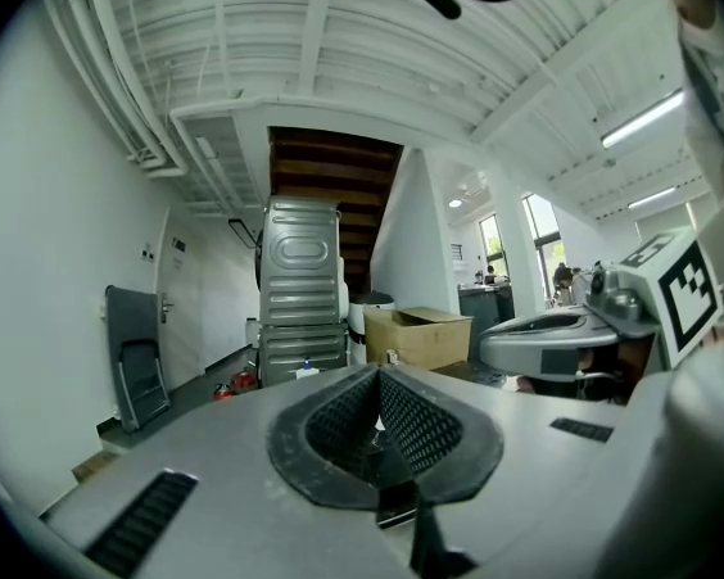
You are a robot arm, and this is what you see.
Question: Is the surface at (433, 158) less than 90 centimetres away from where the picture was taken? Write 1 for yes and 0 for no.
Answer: 0

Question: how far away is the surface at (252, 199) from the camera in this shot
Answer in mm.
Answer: ~2267 millimetres.

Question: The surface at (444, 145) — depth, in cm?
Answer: ~136.8 centimetres.

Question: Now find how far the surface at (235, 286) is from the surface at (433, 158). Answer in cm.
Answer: ~408.4 centimetres.

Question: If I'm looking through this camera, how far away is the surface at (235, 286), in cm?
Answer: ~364.6 centimetres.

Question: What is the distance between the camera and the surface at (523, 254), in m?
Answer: ~1.397 metres.

